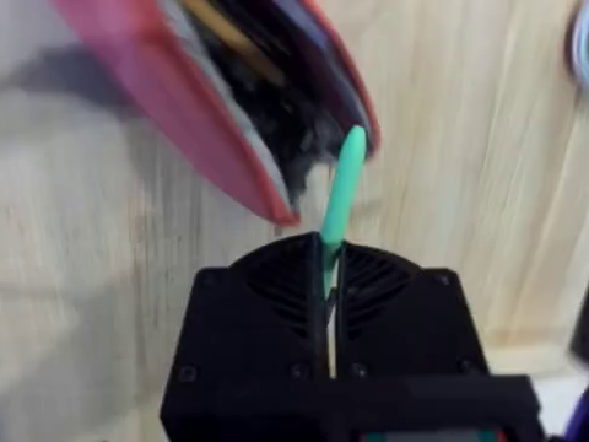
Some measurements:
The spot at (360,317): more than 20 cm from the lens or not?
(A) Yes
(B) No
(B)
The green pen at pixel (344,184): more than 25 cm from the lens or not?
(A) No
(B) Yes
(A)
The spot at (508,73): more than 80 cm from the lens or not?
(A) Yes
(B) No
(B)
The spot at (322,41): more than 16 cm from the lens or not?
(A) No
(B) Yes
(B)
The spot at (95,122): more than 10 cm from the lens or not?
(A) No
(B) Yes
(B)
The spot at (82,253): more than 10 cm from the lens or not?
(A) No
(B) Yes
(B)
